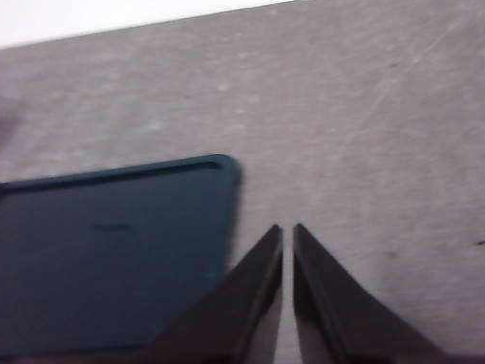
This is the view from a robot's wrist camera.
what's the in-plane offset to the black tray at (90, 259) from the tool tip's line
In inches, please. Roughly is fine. 5 in left, 4 in down
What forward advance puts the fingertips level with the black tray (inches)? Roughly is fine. 5 in
